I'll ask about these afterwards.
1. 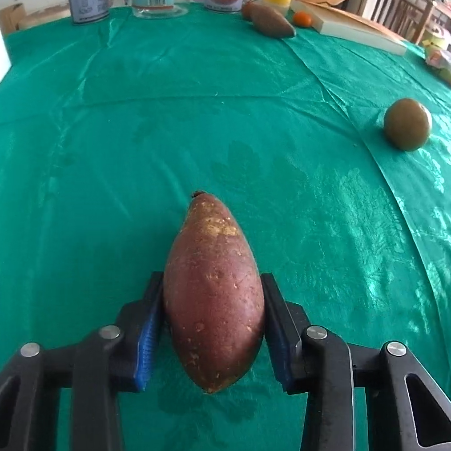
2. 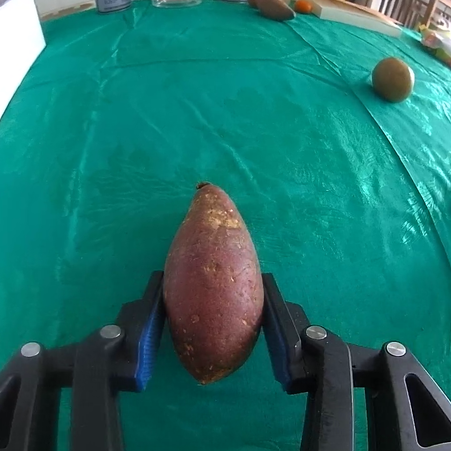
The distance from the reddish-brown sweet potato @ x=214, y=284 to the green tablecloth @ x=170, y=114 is 5.7 inches.
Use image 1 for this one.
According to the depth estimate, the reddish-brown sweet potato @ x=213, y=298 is 3.5 inches from the camera.
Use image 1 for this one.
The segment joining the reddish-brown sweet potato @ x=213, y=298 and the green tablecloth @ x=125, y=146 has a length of 5.1 inches.
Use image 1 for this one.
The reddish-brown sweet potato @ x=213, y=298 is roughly 1.5 inches across.
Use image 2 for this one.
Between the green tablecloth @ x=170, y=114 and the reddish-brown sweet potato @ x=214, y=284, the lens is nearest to the reddish-brown sweet potato.
